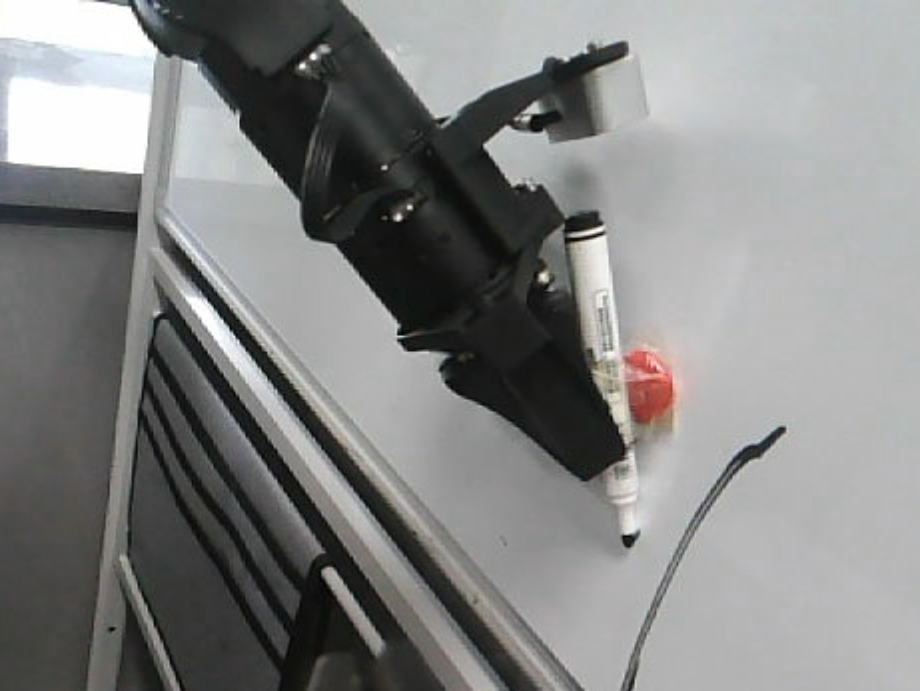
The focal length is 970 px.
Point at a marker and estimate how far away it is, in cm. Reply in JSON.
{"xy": [585, 230], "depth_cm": 37.2}
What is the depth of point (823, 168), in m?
0.319
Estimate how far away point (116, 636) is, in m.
1.266
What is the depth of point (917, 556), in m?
0.299
